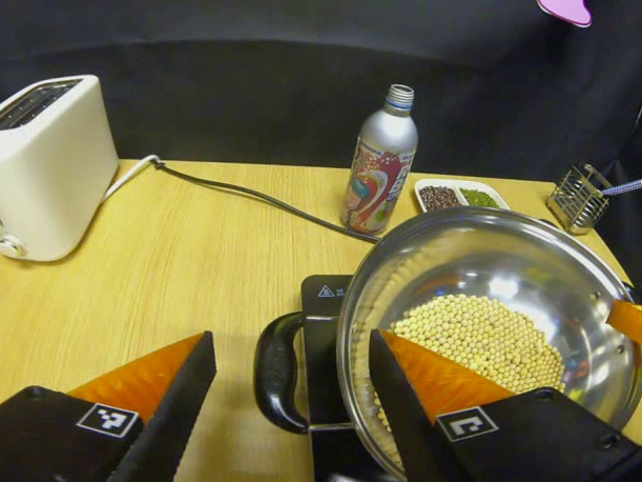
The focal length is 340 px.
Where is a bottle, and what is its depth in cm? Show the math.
Location: (381, 166)
Opposite edges: (354, 152), (411, 167)
Size in the image = sqrt((411 - 354)^2 + (167 - 152)^2) = 59 px
Physical size: about 6.2 cm
Distance from the camera = focal length * physical size / size in the image = 340 * 6.2 / 59 = 35.7 cm
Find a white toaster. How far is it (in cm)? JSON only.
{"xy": [29, 166], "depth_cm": 22.7}
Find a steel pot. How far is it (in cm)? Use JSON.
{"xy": [508, 256], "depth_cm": 25.0}
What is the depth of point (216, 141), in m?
0.58
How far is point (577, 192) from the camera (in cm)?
43.1
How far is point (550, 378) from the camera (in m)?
0.18
